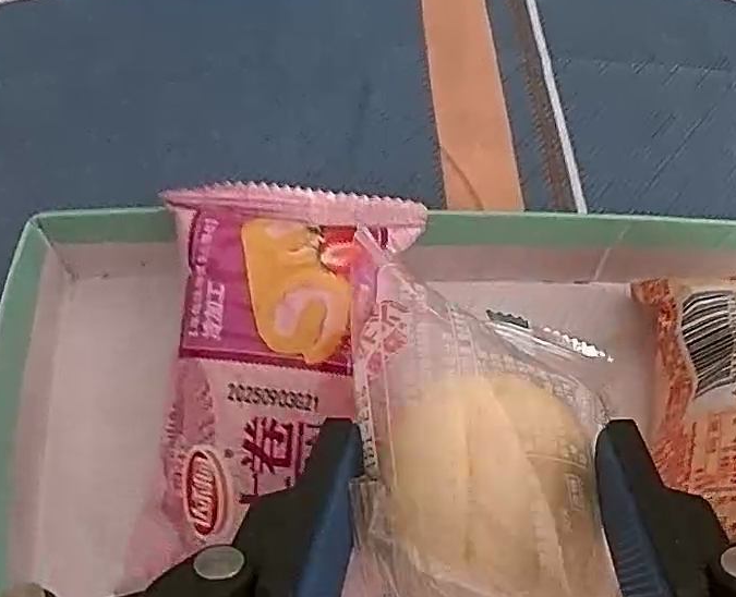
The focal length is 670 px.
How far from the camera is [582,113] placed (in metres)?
0.23

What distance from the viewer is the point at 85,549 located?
0.520ft

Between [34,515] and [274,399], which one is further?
[34,515]

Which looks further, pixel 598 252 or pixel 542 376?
pixel 598 252

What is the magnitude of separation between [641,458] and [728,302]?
0.08 meters

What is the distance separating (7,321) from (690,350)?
180mm

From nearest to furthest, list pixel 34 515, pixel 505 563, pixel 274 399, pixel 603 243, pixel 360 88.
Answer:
1. pixel 505 563
2. pixel 274 399
3. pixel 34 515
4. pixel 603 243
5. pixel 360 88

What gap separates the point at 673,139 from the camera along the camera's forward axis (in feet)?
0.74

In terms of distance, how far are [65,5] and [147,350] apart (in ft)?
0.54

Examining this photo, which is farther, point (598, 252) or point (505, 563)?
point (598, 252)

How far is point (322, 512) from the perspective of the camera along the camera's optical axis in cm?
9.5

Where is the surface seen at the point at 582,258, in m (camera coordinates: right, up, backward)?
(0.063, 0.012, -0.189)

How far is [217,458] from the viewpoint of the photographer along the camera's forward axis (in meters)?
0.14

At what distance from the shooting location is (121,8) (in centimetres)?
24.6

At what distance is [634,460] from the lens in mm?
99

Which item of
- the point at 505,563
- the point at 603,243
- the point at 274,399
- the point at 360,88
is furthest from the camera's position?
the point at 360,88

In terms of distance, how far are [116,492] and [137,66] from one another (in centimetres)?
15.2

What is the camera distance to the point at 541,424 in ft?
0.37

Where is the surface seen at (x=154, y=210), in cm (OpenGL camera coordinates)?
(-5.7, 2.2, -17.0)

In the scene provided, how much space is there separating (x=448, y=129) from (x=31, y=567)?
18.9cm

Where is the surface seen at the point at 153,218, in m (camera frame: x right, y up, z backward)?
(-0.058, 0.021, -0.171)

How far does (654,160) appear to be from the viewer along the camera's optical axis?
222mm

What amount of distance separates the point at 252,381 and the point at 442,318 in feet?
0.14
